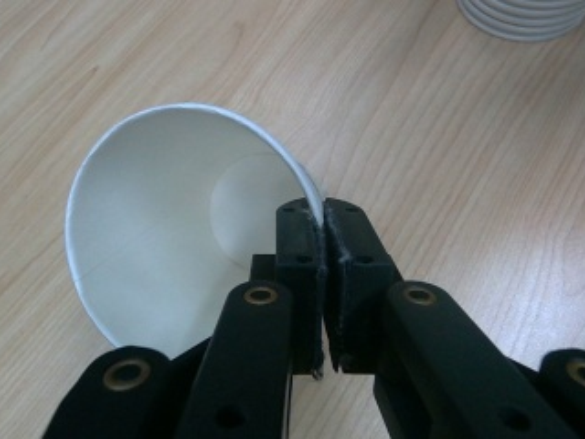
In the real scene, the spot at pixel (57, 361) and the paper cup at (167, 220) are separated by 4 in, point to point.
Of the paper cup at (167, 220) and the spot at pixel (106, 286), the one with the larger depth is the paper cup at (167, 220).
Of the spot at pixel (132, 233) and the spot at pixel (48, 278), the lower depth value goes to the spot at pixel (132, 233).
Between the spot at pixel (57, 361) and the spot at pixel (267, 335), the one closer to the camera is the spot at pixel (267, 335).
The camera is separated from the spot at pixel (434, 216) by 8 in.
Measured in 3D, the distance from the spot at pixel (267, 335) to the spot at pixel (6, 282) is 8 in.
